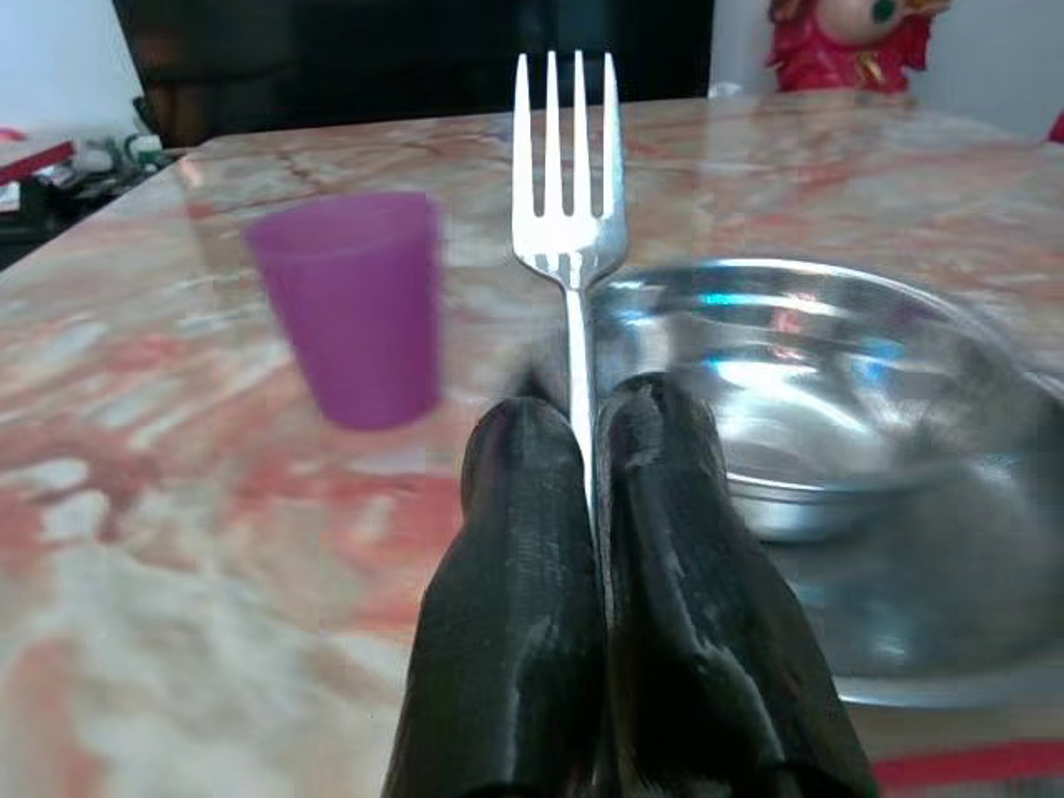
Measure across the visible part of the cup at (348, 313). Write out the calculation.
True span ≈ 5.8 cm
Endpoints: (278, 319), (438, 306)
Span in pixels = √((438 − 278)² + (319 − 306)²) = 161 px
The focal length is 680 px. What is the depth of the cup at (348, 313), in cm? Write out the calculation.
Depth = focal length × true span / span in pixels = 680 × 5.8 / 161 = 24.5 cm
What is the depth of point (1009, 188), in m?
0.51
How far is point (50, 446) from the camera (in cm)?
28.8
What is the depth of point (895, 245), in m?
0.43
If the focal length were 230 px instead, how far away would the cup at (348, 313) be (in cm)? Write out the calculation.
Depth = focal length × true span / span in pixels = 230 × 5.8 / 161 = 8.3 cm
